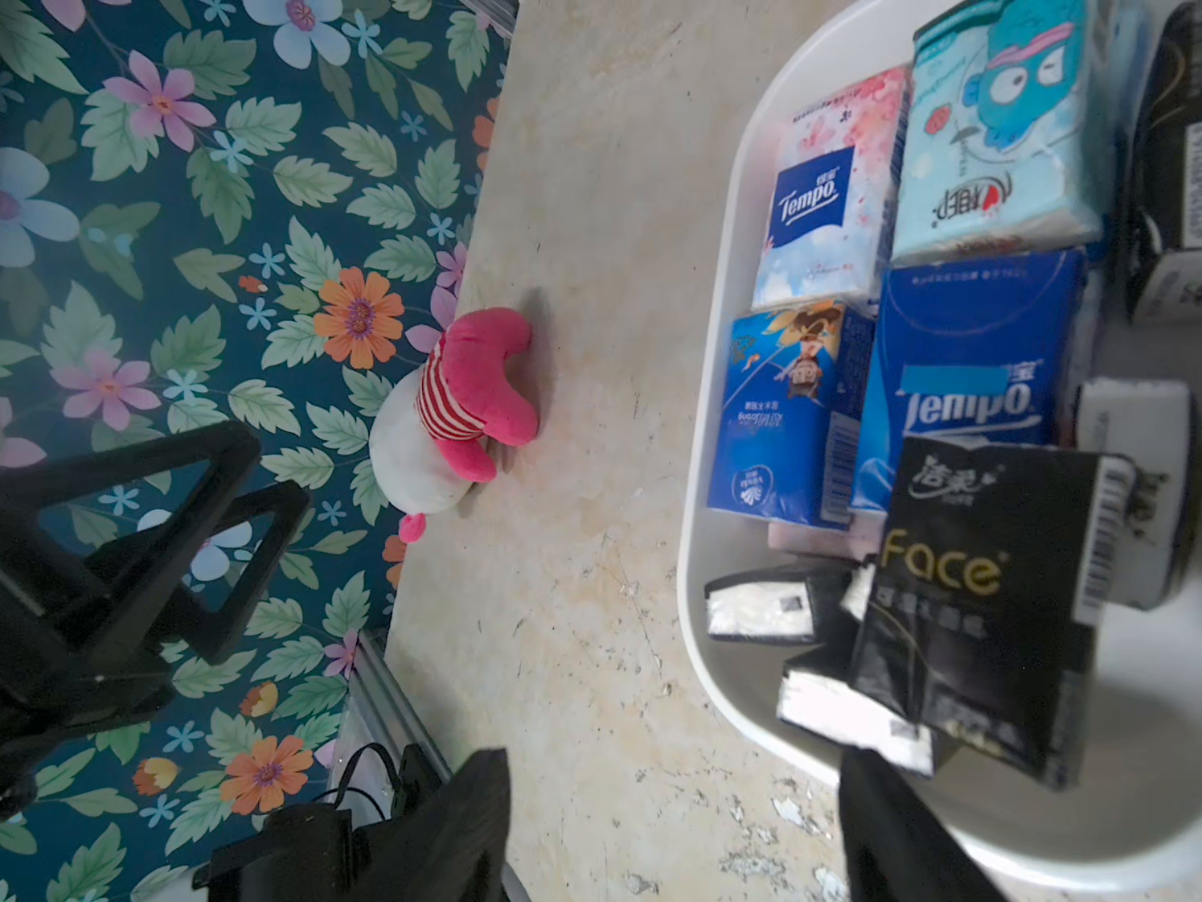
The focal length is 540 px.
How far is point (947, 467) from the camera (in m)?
0.13
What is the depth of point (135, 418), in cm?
48.8
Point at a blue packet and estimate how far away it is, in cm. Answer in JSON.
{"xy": [796, 376], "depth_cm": 18.7}
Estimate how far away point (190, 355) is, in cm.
50.4
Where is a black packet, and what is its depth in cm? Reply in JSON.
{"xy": [1005, 521], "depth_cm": 11.8}
